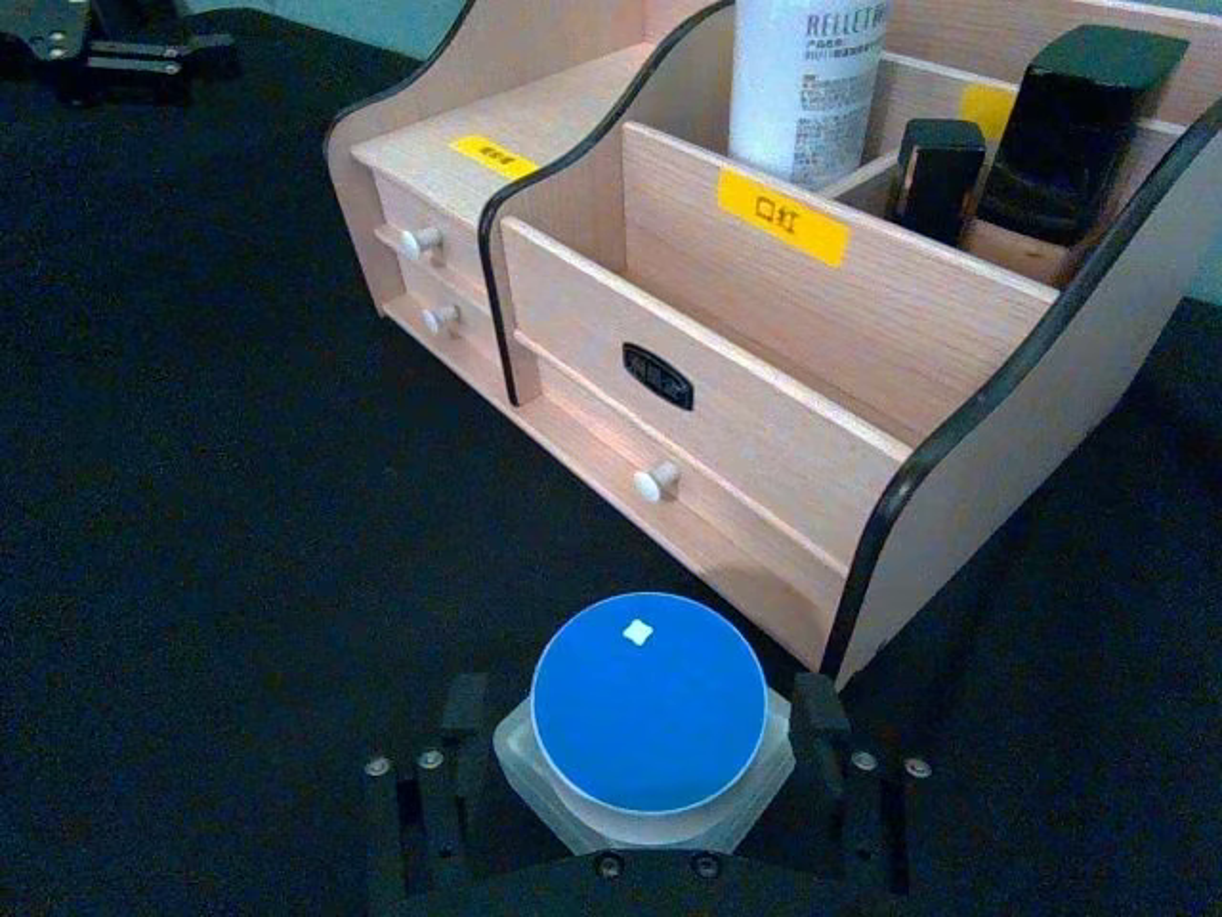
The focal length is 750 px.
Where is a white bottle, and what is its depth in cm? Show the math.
Position in the image: (804, 52)
Edges: (734, 87), (872, 95)
Size in pixels = √((872 − 734)² + (95 − 87)²) = 138 px
Actual size ≈ 4.2 cm
Depth = focal length × actual size / size in pixels = 750 × 4.2 / 138 = 22.8 cm
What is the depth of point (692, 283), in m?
0.282
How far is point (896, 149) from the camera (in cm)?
25.0
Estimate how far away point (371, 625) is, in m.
0.255
